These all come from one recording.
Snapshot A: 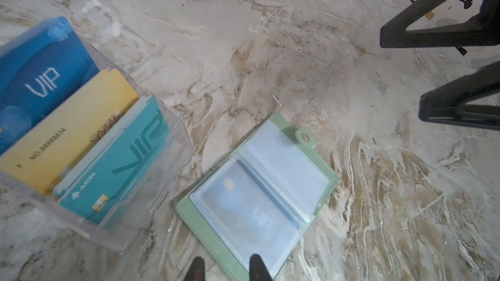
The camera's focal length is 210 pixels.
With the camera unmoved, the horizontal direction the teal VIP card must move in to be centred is right.
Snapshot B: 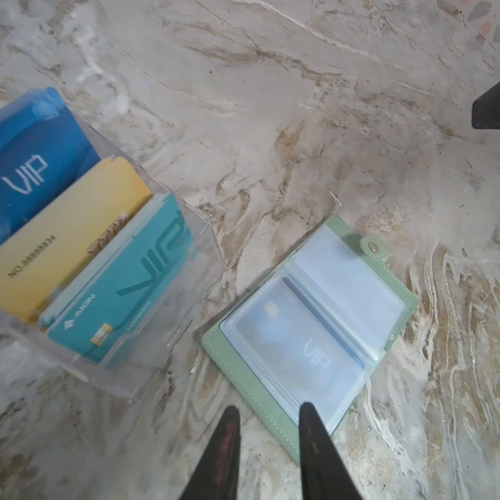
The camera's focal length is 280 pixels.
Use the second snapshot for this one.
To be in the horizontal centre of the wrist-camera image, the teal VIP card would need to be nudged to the right.
